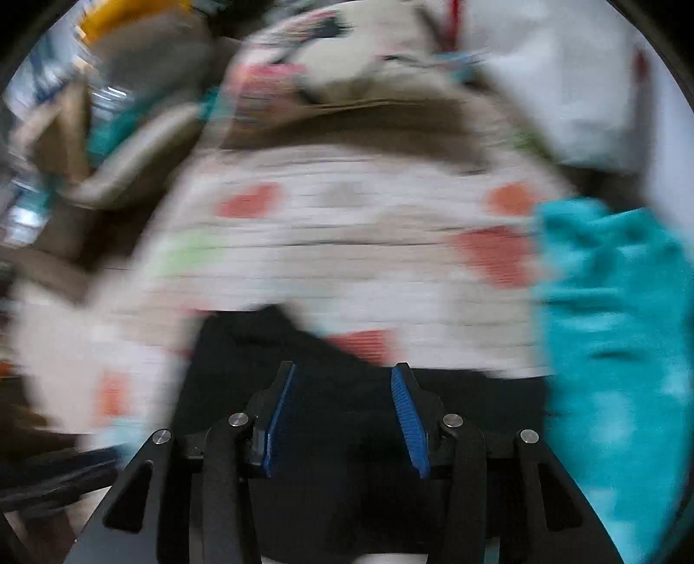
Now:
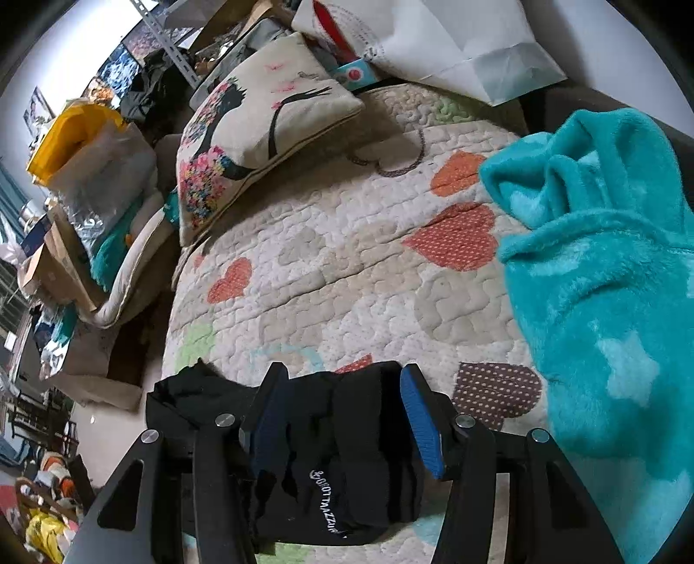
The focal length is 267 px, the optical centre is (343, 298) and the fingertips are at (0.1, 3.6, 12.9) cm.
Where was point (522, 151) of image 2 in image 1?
[578, 212]
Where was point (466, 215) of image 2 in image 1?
[512, 240]
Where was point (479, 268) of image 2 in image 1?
[513, 290]
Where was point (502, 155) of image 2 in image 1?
[560, 206]
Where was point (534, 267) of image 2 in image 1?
[567, 316]
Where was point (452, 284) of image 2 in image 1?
[486, 293]
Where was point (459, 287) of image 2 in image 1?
[492, 299]
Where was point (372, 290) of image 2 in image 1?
[408, 267]
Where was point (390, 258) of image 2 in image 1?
[430, 246]
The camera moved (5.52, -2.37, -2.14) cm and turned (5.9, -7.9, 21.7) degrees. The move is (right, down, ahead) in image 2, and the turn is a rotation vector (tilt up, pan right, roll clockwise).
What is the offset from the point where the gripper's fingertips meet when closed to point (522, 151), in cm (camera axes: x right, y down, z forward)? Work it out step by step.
In image 1: (578, 212)
Lens distortion: too large to triangulate
Estimated depth: about 19.5 cm
Right of the camera: about 18.3 cm
Down from the camera: about -15.1 cm
Offset = (right, down, depth) - fingertips = (18.3, -15.1, 19.5) - (0.1, 3.6, 12.9) = (18.2, -18.7, 6.6) cm
Between the fingers? no
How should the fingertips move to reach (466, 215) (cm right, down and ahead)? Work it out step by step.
In image 1: (512, 240)
Lens distortion: too large to triangulate
Estimated depth: about 25.1 cm
Right of the camera: about 13.0 cm
Down from the camera: about -8.8 cm
Offset = (right, down, depth) - fingertips = (13.0, -8.8, 25.1) - (0.1, 3.6, 12.9) = (12.9, -12.4, 12.2) cm
Between the fingers? no
